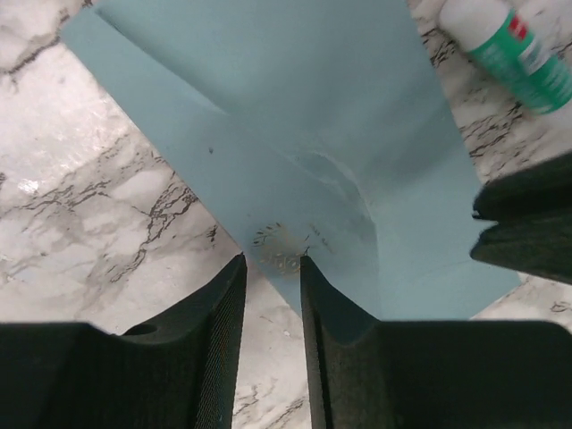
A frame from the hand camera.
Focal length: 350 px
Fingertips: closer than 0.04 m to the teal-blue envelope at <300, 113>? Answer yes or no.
no
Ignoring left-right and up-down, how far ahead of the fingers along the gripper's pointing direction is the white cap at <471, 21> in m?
0.06 m
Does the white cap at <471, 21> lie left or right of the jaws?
right
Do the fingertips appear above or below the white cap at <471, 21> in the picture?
below
